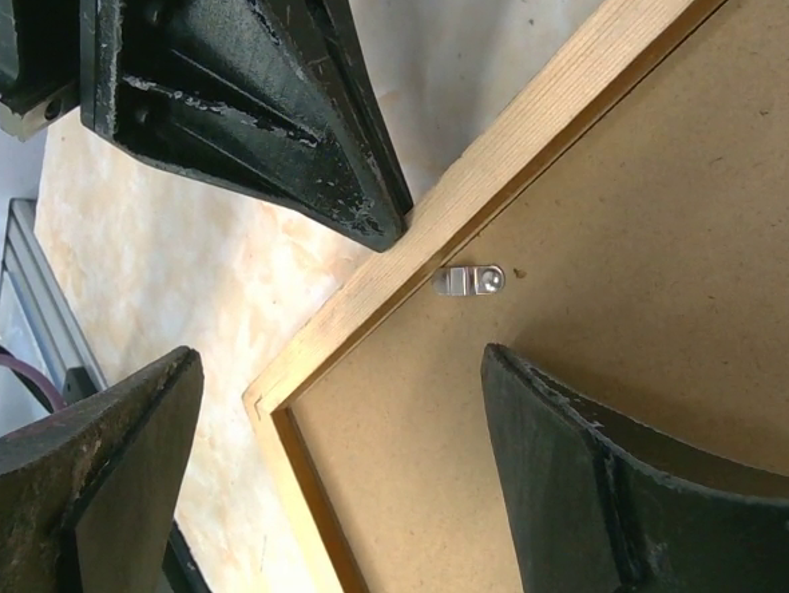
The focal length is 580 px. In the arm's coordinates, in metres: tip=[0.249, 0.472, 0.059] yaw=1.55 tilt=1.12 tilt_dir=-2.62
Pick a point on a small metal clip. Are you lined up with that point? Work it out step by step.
Small metal clip: pixel (462, 280)
Spot straight below the gripper: (420, 349)
Gap right in the picture ≈ 0.016 m
Gap up in the picture ≈ 0.020 m
Picture right, in the arm's axes = (cos(yaw), sin(yaw)) = (cos(1.55), sin(1.55)) = (0.021, 1.000)
Picture up, in the arm's axes = (-sin(yaw), cos(yaw)) = (-1.000, 0.021)
Move = gap right * picture right + gap up * picture up = 0.016 * (0.021, 1.000) + 0.020 * (-1.000, 0.021) = (-0.020, 0.016) m
Goal = tip + move = (0.249, 0.472) + (-0.020, 0.016) = (0.229, 0.488) m
Length of the move = sqrt((-0.020)^2 + 0.016^2) = 0.026 m
Lined up (within 0.02 m)? 0.026 >= 0.02, so no
